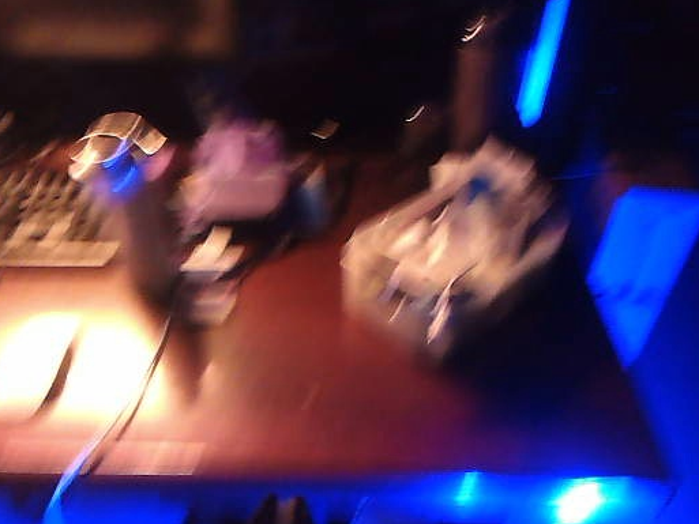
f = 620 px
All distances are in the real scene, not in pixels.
Based on this photo, what's the distance between the spot at (312, 0) and the spot at (280, 301)? Answer in a sentence. The spot at (312, 0) and the spot at (280, 301) are 47.5cm apart.
Based on this photo, what's the distance between the spot at (296, 203) and the spot at (275, 330)? Answer in a sentence. The spot at (296, 203) and the spot at (275, 330) are 21.8cm apart.
Based on this photo, what's the distance between the spot at (319, 165) and the spot at (404, 414)? Answer in a sentence. The spot at (319, 165) and the spot at (404, 414) are 44.0cm apart.
Looking at this photo, what's the depth of the spot at (605, 270)? Answer in a sentence. From the lens, the spot at (605, 270) is about 90.8cm away.
Ranking the spot at (275, 330) and the spot at (319, 165) by distance from the camera, which comes out farther? Answer in a sentence. Measured from the camera, the farther of the spot at (275, 330) and the spot at (319, 165) is the spot at (319, 165).
From where this photo was taken, how far away is the spot at (280, 301)? Answer in a sentence. The camera is separated from the spot at (280, 301) by 71.4cm.
